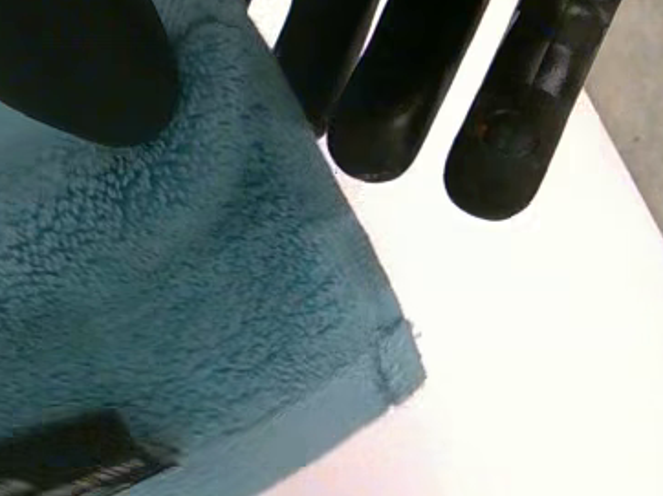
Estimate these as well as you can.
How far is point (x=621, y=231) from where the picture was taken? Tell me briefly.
Around 603 mm.
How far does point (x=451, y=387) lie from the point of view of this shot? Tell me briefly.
385 mm or so.
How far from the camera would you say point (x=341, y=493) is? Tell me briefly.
Approximately 313 mm.
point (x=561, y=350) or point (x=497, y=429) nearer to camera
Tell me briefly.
Point (x=497, y=429) is in front.
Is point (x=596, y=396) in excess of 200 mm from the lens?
yes
